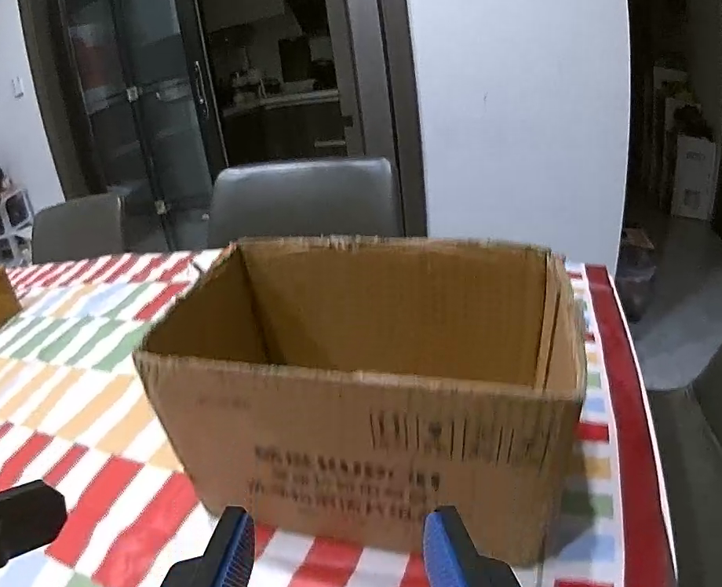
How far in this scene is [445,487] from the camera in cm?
22.6

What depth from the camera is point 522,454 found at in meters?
0.200

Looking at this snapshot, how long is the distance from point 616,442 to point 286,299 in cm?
28.8

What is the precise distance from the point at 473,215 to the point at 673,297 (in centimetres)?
125.1

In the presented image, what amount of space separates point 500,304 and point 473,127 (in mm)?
1102

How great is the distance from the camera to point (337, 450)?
0.233 metres

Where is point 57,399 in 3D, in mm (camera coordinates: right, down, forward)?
(-349, 108, 468)

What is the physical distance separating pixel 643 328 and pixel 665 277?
0.583 meters

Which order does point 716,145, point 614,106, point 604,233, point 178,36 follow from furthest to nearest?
point 716,145
point 178,36
point 604,233
point 614,106

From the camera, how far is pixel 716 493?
525mm

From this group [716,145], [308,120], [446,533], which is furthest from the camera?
[308,120]

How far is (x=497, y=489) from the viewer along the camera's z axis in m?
0.217

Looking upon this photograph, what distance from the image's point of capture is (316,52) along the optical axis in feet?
11.592

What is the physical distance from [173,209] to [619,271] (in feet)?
5.959

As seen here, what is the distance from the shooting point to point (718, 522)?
0.482 meters

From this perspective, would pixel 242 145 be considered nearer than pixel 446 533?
No

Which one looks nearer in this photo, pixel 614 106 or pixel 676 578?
pixel 676 578

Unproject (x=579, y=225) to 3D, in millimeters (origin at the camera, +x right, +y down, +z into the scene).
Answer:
(642, -223, 1329)

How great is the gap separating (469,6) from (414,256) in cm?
113.1

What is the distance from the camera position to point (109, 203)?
3.023 feet

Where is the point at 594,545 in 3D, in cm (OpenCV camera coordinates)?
(15.8, 15.7, 26.1)

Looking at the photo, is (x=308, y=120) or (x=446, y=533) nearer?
(x=446, y=533)

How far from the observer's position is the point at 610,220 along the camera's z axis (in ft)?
4.225
